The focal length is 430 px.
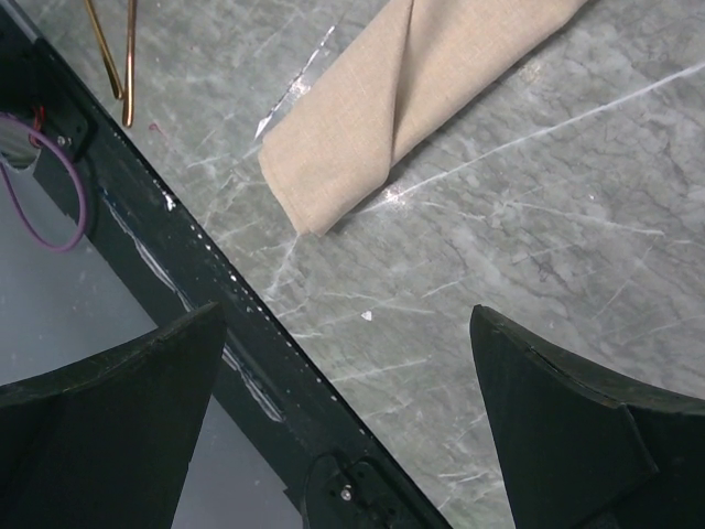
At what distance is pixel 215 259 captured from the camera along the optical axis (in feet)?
1.328

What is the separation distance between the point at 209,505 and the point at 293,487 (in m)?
0.129

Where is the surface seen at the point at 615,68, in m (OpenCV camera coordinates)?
(0.150, -0.114, 0.253)

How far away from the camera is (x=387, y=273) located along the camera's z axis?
0.338 metres

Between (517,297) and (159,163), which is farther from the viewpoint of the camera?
(159,163)

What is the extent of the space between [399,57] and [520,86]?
8.0 centimetres

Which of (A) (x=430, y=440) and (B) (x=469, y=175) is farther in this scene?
(A) (x=430, y=440)

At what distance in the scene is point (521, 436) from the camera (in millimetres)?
104

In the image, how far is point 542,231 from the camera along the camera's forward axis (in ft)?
0.941

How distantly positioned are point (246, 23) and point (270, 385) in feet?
1.026

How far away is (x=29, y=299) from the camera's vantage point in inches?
21.21

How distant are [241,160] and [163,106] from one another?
9.9 centimetres

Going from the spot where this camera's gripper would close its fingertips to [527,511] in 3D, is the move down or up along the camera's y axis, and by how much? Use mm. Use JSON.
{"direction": "down", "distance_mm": 40}

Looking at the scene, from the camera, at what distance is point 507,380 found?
0.114 m

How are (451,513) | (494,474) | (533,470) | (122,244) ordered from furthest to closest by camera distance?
(122,244) → (451,513) → (494,474) → (533,470)

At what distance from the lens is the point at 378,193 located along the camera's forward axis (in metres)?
0.328

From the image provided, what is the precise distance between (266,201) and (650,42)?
28.6 centimetres

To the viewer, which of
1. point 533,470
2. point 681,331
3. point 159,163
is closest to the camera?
point 533,470

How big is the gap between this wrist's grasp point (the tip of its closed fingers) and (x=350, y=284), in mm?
204

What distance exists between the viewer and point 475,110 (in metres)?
0.289

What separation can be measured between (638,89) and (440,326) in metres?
0.198

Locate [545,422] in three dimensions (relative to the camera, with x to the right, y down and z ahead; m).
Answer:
(0.039, 0.034, 0.090)

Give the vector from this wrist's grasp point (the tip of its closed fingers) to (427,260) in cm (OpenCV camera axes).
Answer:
(5.5, -1.9, 17.3)

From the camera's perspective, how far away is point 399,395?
0.355 meters

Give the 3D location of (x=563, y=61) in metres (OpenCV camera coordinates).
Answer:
(0.124, -0.123, 0.263)

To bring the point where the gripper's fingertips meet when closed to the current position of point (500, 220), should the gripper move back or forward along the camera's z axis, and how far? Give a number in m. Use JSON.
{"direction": "forward", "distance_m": 0.147}

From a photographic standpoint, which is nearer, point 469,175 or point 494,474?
point 469,175
